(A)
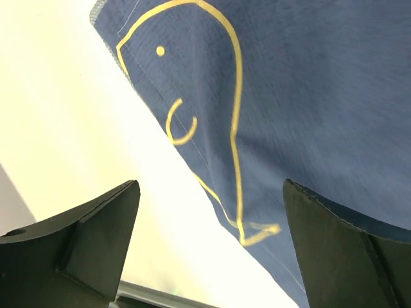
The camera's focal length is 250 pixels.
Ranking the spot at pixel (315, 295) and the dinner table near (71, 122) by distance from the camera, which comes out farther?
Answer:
the dinner table near (71, 122)
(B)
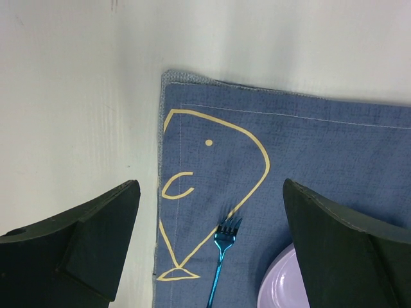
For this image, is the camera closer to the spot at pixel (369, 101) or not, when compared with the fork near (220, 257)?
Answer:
yes
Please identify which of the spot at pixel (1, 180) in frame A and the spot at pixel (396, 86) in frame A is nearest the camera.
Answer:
the spot at pixel (396, 86) in frame A
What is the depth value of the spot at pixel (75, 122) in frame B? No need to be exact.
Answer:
around 23 centimetres
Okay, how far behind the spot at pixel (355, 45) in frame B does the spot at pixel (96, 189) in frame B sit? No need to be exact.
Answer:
around 4 centimetres
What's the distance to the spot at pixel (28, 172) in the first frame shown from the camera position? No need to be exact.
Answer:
around 38 centimetres
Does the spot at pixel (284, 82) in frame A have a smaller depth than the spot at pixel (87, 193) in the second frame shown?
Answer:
yes
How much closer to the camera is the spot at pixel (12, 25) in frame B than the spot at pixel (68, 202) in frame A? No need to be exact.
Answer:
16 centimetres
